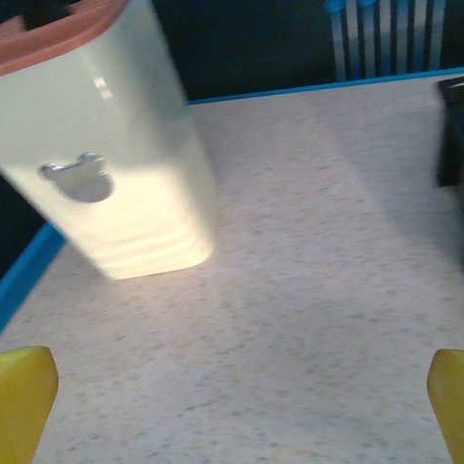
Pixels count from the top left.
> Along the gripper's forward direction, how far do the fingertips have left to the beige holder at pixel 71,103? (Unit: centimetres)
That'd be 16.1 cm.
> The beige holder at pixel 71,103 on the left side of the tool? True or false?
true
